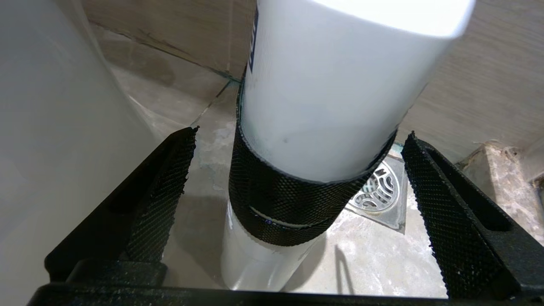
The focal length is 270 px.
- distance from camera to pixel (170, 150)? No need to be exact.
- The camera is 0.10 metres from pixel (170, 150).
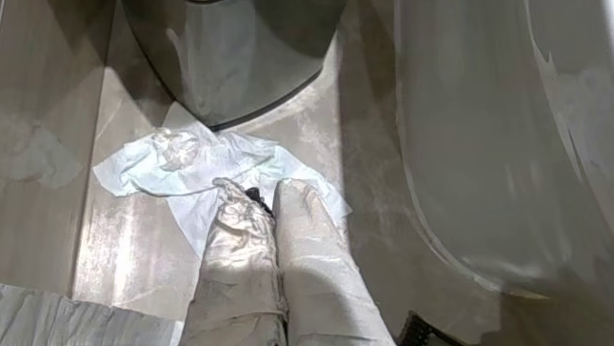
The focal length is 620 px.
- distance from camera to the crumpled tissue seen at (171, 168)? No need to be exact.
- The camera is 0.64 metres from the crumpled tissue seen at (171, 168).
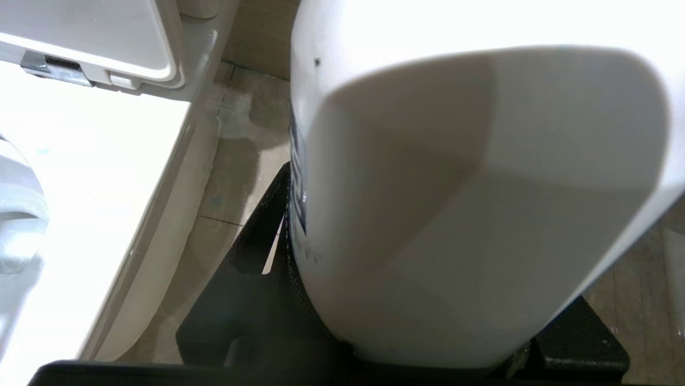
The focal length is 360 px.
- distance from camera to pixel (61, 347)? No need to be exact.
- The camera is 0.29 metres from pixel (61, 347).
